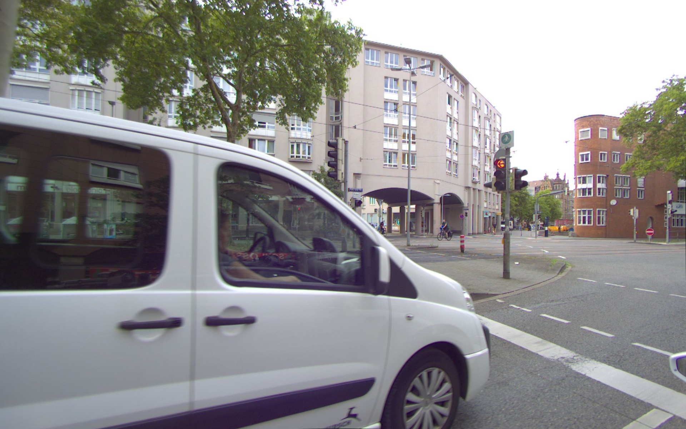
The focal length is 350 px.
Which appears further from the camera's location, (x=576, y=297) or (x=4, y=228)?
(x=576, y=297)

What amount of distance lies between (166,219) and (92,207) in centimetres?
32

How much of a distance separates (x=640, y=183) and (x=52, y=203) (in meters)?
72.3

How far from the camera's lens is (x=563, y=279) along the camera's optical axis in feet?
28.5

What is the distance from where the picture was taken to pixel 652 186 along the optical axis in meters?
56.1

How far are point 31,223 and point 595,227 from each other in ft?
208

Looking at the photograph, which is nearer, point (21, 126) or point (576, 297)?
point (21, 126)

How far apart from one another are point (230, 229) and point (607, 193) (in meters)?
65.3

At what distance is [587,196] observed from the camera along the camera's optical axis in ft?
173

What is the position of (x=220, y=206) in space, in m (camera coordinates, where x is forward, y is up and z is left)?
(1.67, 0.05, 0.59)

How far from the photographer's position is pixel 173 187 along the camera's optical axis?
149 centimetres

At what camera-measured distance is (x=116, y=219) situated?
1622mm

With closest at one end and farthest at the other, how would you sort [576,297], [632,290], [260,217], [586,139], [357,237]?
1. [357,237]
2. [260,217]
3. [576,297]
4. [632,290]
5. [586,139]

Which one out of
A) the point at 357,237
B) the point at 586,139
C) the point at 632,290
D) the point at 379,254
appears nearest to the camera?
the point at 379,254

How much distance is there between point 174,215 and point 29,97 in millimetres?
670

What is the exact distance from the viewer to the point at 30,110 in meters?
1.26

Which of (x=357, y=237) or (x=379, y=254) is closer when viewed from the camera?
(x=379, y=254)

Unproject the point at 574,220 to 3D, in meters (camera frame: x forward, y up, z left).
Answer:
(54.00, -0.51, -35.19)

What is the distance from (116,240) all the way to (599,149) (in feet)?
213

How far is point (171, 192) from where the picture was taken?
5.18ft

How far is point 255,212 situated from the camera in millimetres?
3314

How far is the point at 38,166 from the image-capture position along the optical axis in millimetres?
1383

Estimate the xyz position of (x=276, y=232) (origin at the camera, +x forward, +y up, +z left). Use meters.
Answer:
(3.46, -0.14, 0.68)
